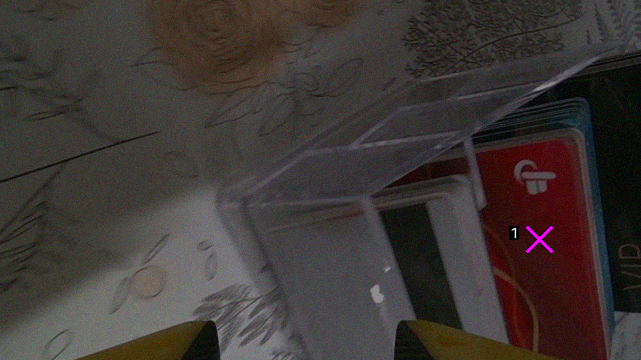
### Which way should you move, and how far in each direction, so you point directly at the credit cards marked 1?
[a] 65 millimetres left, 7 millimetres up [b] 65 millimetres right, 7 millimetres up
[b] 65 millimetres right, 7 millimetres up

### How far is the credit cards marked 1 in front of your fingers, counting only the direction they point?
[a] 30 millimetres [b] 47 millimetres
[a] 30 millimetres

